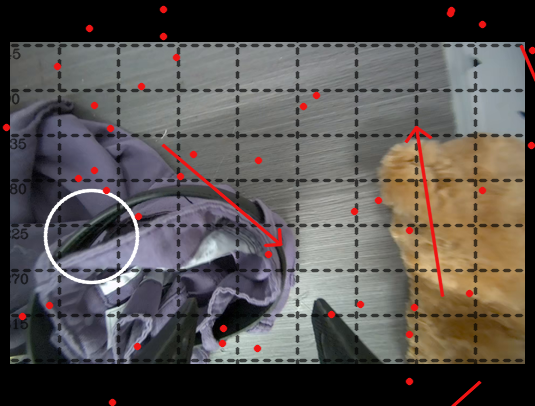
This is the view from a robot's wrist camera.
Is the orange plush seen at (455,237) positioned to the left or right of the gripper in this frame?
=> From what I can see, right.
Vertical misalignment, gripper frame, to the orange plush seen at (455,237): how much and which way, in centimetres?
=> Estimate: 1.2 centimetres up.
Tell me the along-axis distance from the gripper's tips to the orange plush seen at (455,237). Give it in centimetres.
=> Approx. 4.2 centimetres.
